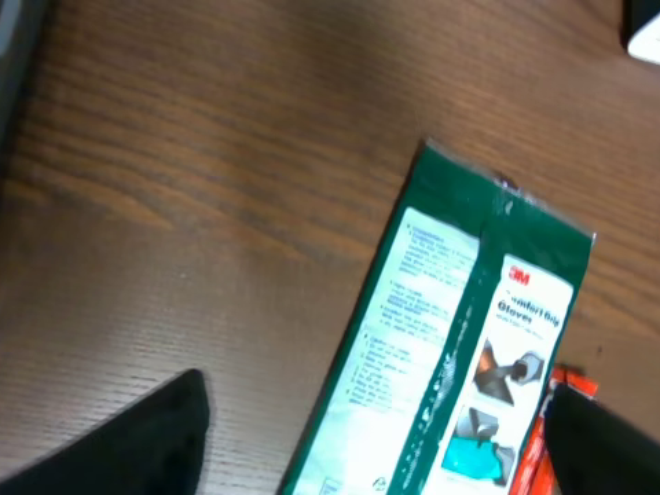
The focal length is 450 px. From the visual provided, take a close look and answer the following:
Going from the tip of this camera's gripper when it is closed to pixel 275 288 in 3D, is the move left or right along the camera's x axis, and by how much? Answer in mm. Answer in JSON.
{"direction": "left", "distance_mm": 38}

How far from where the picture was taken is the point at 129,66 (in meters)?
0.25

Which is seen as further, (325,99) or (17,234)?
(325,99)

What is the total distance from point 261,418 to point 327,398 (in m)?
0.04

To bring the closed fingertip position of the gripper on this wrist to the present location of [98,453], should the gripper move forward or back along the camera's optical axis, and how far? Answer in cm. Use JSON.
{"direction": "back", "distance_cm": 3.0}

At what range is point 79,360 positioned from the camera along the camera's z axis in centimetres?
23.8

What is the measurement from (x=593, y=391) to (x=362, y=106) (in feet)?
0.79

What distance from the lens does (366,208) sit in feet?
0.88

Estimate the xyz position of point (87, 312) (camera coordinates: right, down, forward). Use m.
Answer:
(-0.123, 0.033, 0.239)

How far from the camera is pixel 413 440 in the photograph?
25.0cm

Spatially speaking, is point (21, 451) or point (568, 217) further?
point (568, 217)

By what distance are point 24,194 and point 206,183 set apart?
87 mm

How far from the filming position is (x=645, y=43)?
298 millimetres

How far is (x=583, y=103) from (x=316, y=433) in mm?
286

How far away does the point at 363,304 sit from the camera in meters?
0.26

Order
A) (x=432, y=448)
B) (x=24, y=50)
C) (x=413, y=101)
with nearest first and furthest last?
(x=24, y=50), (x=432, y=448), (x=413, y=101)

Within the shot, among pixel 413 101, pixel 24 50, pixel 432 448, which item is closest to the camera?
pixel 24 50

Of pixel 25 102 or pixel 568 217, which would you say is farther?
pixel 568 217

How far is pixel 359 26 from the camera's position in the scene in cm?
27.5

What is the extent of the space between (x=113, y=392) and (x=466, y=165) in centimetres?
23.8

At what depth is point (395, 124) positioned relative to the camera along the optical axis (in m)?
0.28

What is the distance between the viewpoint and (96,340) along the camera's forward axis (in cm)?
23.9

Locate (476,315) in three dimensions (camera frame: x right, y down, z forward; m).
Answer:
(0.088, 0.041, 0.262)

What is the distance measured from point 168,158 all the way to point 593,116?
0.939 feet

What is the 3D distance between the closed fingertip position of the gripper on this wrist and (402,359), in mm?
164

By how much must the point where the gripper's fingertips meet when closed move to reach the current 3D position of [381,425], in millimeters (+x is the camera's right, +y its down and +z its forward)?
(21, 66, 153)

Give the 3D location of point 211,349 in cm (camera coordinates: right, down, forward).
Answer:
(-6.4, 5.6, 24.9)
